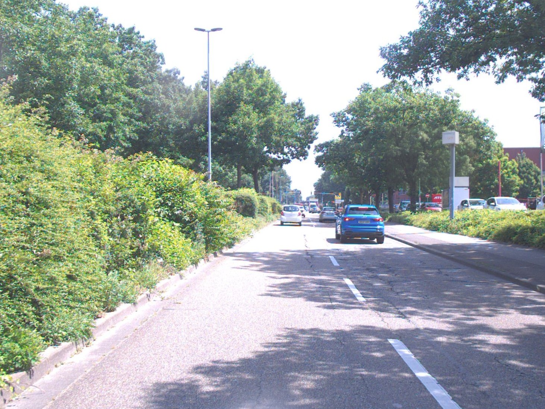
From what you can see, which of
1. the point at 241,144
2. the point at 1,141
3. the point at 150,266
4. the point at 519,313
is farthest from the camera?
the point at 241,144

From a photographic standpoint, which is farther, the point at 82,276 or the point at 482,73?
the point at 482,73

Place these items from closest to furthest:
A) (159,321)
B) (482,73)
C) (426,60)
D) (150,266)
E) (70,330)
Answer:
(70,330) < (159,321) < (150,266) < (426,60) < (482,73)

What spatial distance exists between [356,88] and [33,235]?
5623cm

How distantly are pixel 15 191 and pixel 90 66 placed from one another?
27.2 meters

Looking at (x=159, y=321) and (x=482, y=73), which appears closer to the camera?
(x=159, y=321)

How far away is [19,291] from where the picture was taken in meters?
5.28

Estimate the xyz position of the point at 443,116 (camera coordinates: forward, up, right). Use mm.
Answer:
(44109, 6144, 12524)

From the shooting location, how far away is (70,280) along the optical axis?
6636 mm

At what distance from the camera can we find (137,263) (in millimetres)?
9951

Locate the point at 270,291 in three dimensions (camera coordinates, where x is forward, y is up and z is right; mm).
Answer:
(10996, -1499, -41)

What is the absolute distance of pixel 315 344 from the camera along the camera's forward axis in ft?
22.5

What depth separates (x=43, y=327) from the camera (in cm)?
559

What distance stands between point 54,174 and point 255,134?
39.3 metres

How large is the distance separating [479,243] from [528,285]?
9894 millimetres

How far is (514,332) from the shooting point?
24.9 feet

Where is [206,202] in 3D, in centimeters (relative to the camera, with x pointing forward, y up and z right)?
(1608, 5, -176)

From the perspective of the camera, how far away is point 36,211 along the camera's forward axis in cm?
583

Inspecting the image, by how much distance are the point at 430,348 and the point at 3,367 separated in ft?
14.1

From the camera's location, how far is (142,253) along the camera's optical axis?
36.1 ft

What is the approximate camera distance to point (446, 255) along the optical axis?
18860 millimetres

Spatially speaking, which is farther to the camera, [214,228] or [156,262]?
[214,228]

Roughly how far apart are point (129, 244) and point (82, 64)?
86.3 ft
